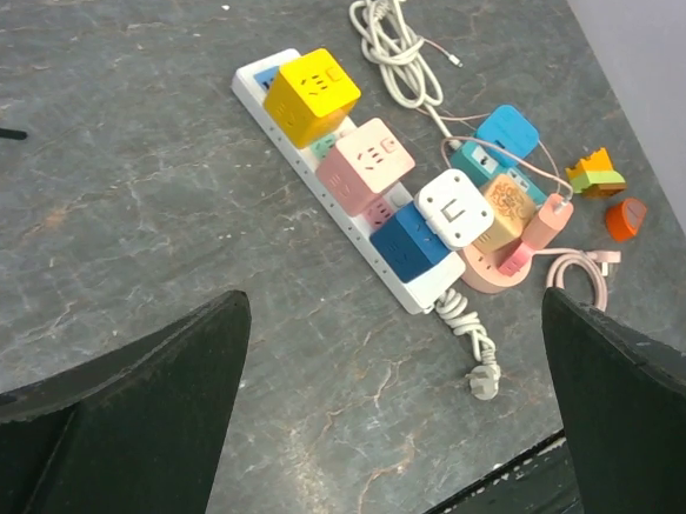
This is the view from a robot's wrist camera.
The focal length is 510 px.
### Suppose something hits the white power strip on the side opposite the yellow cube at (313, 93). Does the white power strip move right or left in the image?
Left

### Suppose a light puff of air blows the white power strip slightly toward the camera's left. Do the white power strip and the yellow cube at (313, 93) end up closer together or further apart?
Closer together

